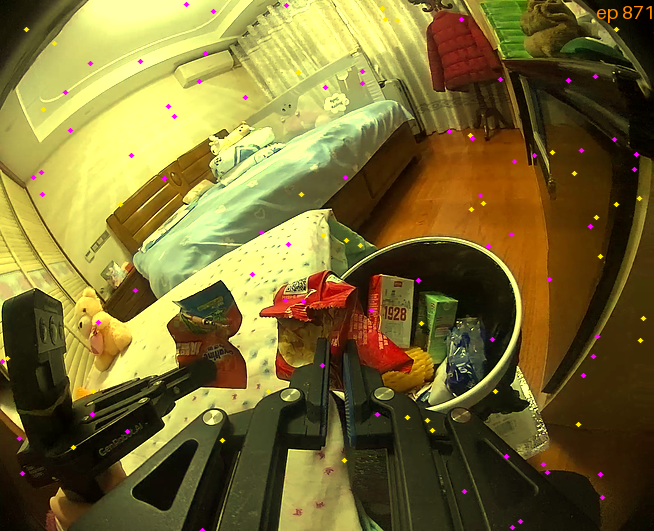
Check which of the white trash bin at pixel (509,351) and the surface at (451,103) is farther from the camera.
surface at (451,103)

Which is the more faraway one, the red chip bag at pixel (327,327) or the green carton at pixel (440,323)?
green carton

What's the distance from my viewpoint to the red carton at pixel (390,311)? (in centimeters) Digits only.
28

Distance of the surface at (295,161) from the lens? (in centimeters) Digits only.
90

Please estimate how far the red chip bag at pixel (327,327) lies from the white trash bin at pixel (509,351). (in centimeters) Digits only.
13

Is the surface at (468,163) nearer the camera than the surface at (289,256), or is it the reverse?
surface at (289,256)

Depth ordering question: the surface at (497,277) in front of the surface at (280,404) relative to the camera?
Nope

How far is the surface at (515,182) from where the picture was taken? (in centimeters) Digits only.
98

